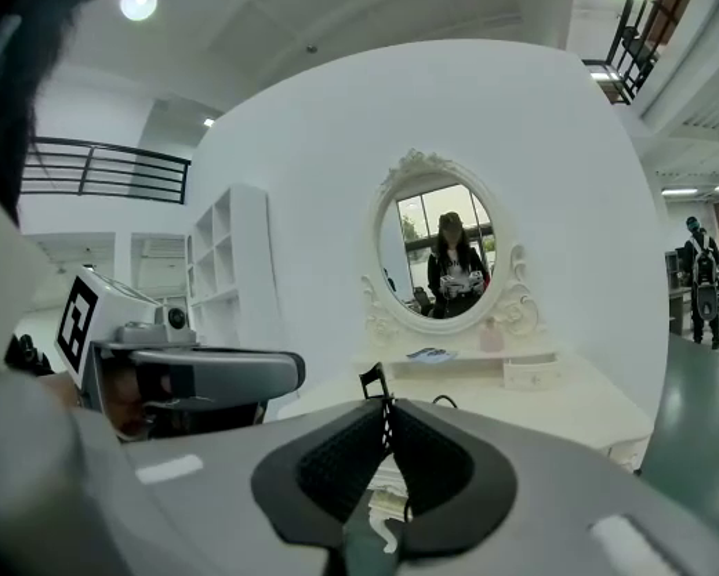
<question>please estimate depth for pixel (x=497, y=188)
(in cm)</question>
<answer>57.5</answer>
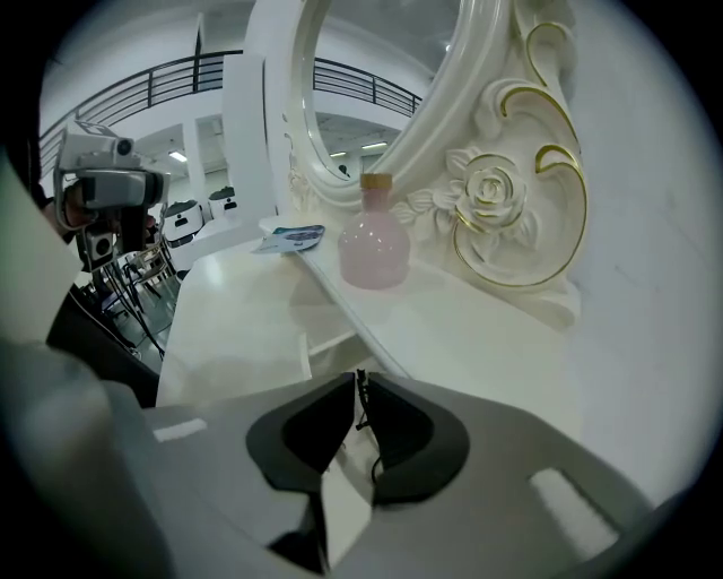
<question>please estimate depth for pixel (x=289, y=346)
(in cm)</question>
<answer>22.0</answer>
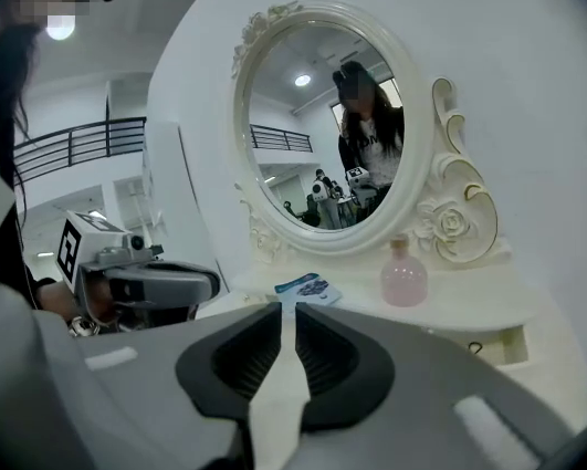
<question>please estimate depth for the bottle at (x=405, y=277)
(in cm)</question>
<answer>22.6</answer>
